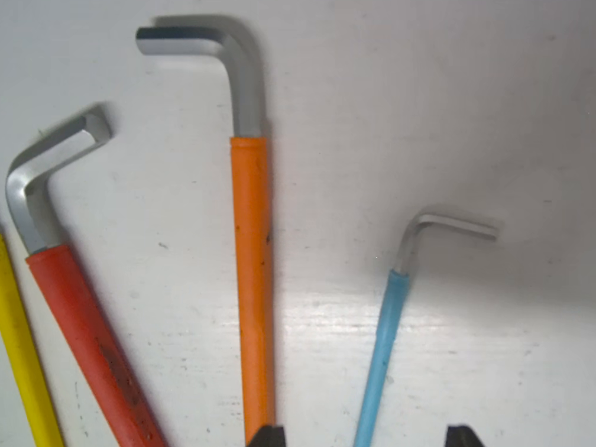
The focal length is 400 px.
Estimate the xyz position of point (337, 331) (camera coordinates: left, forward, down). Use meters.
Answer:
(-0.016, 0.147, 0.037)

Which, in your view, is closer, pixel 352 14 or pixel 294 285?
pixel 352 14

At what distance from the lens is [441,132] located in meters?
0.119

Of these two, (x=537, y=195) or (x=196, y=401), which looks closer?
(x=537, y=195)

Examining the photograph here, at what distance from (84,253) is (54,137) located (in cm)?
4.4

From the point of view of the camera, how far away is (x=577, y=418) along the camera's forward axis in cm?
12.5

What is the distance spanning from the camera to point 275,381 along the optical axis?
16.0 centimetres

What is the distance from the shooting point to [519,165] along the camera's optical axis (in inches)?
4.48

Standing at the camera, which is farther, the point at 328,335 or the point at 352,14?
the point at 328,335

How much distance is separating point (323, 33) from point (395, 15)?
0.075ft

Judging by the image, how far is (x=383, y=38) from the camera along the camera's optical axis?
0.389 ft

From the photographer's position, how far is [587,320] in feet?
0.384

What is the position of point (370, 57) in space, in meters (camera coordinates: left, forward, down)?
(-0.023, 0.121, -0.048)

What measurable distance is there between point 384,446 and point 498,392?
0.049 m

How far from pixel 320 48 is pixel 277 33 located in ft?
0.048

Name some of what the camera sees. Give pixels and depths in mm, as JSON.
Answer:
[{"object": "blue hex key", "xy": [385, 336], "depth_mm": 137}]

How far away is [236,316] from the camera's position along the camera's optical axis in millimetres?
159

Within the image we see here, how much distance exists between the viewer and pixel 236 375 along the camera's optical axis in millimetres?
166
